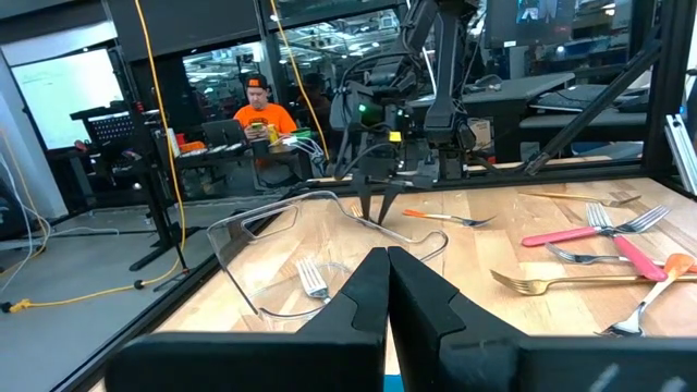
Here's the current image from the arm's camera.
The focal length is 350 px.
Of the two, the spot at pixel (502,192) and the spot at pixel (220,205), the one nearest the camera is the spot at pixel (502,192).
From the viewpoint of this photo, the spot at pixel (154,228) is 353cm away.
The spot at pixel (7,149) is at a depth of 360cm.
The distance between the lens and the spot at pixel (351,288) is 8cm.
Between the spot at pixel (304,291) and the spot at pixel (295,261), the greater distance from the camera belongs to the spot at pixel (295,261).
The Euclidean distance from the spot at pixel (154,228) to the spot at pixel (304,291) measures 364cm.
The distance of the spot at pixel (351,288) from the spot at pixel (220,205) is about 410cm.
